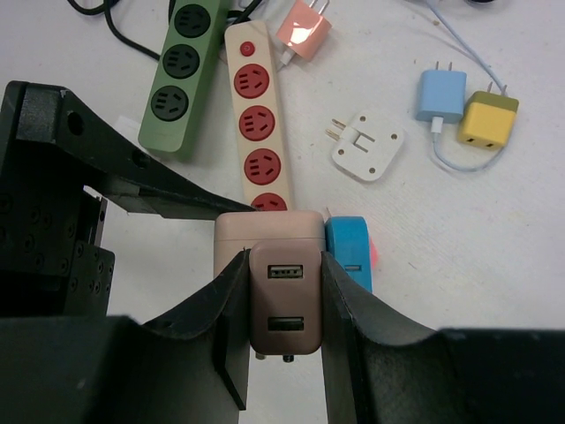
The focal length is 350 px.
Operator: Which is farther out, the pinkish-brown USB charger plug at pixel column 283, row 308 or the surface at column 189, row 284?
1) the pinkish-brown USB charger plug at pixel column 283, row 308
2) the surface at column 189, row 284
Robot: 2
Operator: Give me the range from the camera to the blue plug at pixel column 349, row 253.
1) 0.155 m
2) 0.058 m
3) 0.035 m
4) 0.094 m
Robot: 1
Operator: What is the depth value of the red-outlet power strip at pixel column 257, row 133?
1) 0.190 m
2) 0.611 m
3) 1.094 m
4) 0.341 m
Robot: 4
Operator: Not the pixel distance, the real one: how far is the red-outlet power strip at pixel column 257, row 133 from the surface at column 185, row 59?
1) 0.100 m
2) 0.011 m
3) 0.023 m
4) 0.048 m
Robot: 1
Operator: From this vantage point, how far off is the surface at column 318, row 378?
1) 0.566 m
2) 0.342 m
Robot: 2
